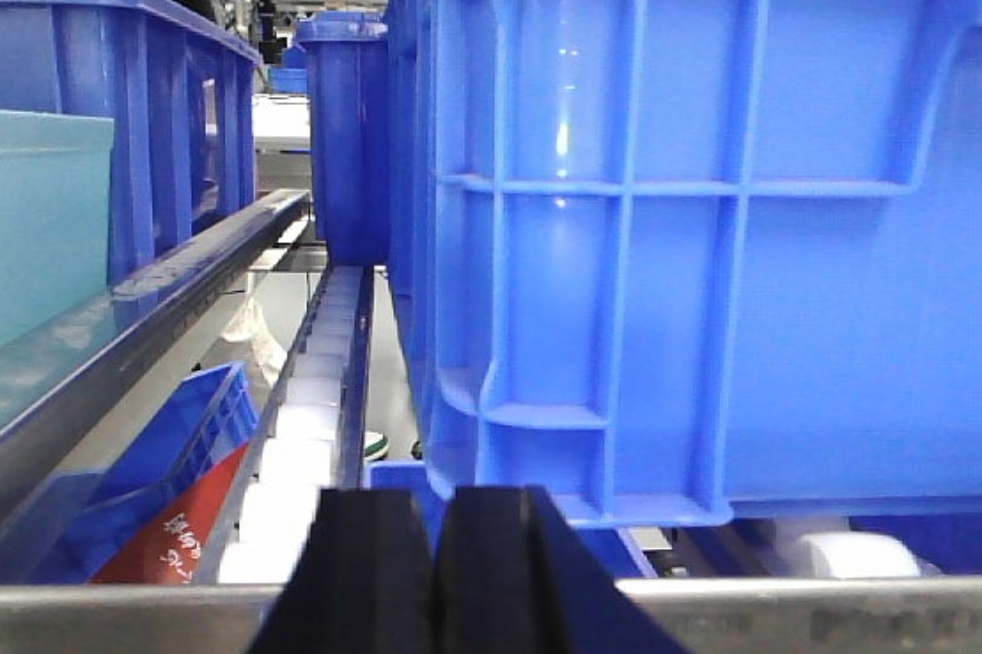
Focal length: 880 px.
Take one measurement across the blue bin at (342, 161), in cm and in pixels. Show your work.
Real size ≈ 18.0 cm
Edge pixels: (341, 13), (344, 262)
Apparent size = √((344 − 341)² + (262 − 13)²) = 249 px
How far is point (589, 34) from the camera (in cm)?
19.8
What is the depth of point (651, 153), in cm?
20.8
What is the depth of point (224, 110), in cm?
69.5
